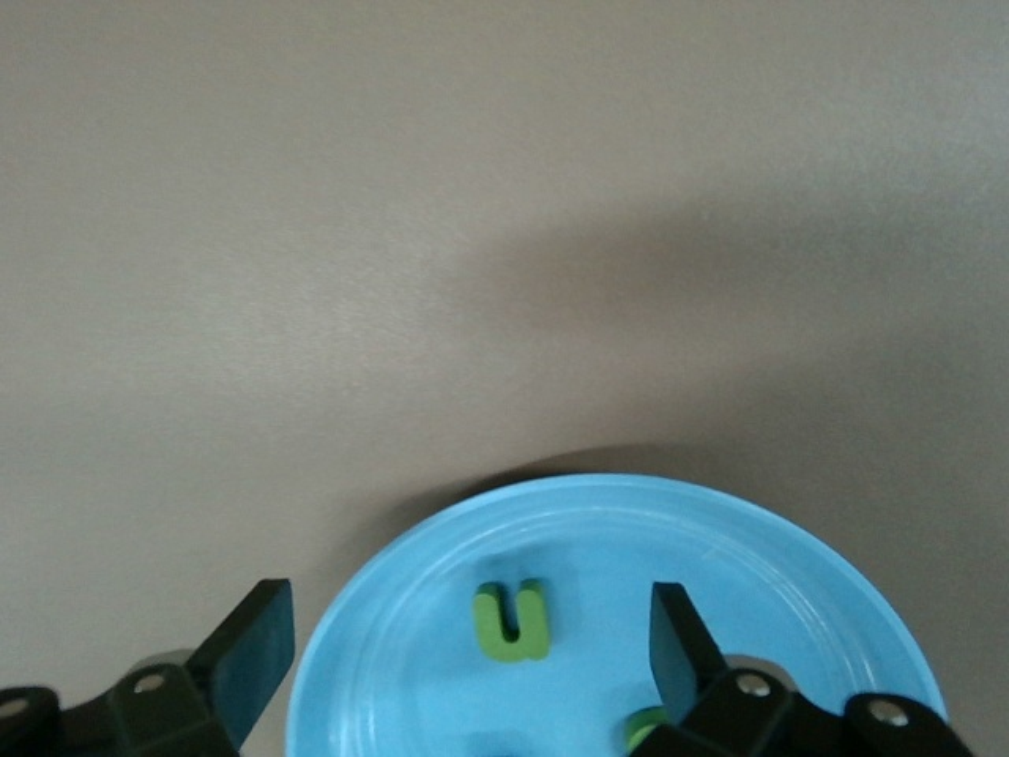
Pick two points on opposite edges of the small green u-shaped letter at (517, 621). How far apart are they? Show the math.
Actual size ≈ 2.2 cm
Edges: (475, 625), (546, 619)
Apparent size = √((546 - 475)² + (625 - 619)²) = 71 px
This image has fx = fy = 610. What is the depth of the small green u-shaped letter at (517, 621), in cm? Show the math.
Depth = focal length · actual size / apparent size = 610 · 2.2 / 71 = 18.9 cm
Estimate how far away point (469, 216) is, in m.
0.188
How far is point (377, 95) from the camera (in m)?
0.185
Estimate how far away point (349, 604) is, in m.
0.184
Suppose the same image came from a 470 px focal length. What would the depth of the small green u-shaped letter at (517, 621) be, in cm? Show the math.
Depth = focal length · actual size / apparent size = 470 · 2.2 / 71 = 14.6 cm
